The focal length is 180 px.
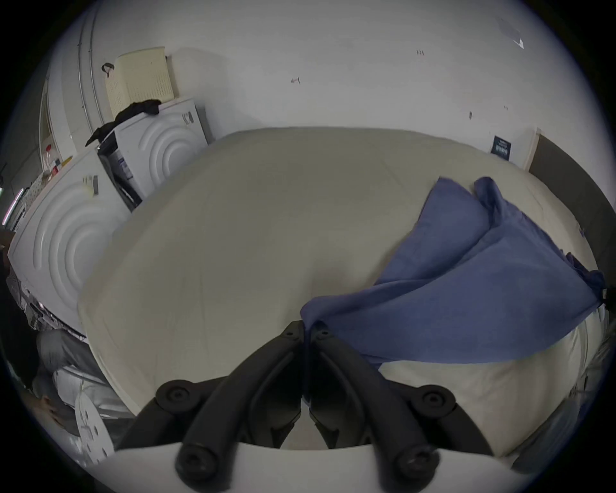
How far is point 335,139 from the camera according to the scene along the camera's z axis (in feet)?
1.91

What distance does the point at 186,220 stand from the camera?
0.34m

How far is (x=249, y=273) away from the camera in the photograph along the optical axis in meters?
0.23

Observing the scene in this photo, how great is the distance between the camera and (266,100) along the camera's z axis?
30.96 inches

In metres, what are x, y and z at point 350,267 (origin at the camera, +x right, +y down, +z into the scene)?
(0.053, 0.026, 0.224)

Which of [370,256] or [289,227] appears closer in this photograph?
[370,256]

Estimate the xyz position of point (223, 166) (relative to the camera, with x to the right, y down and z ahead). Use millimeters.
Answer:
(-273, -258, 506)

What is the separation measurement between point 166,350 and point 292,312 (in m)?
0.18

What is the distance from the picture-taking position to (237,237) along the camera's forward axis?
0.28m

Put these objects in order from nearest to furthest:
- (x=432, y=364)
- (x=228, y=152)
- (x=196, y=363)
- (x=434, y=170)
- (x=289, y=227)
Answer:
(x=432, y=364) < (x=196, y=363) < (x=289, y=227) < (x=434, y=170) < (x=228, y=152)

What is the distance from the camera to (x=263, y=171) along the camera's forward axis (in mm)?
434

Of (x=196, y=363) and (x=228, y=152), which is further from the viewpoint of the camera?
(x=228, y=152)

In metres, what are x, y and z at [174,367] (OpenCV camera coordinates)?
(-0.165, 0.148, 0.152)

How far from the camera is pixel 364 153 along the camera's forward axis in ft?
1.53

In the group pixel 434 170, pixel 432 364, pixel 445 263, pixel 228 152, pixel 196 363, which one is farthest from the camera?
pixel 228 152

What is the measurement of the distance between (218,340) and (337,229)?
0.22m

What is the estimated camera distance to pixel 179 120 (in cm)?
64.7

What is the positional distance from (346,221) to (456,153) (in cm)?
65.5

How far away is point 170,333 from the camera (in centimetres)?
18.2

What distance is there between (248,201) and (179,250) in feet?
0.55

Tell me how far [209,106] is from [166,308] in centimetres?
124.5

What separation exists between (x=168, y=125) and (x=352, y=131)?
895mm

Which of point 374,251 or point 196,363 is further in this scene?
point 374,251
